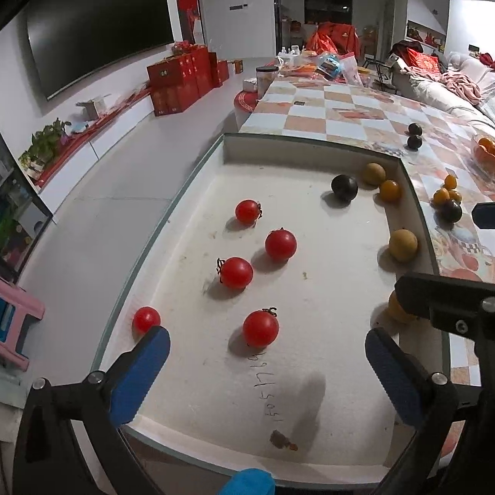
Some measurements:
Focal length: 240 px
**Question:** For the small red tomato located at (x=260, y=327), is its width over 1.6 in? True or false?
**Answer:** false

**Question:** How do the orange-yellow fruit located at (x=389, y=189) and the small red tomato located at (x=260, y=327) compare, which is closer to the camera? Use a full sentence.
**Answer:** Of the orange-yellow fruit located at (x=389, y=189) and the small red tomato located at (x=260, y=327), the camera is closer to the small red tomato.

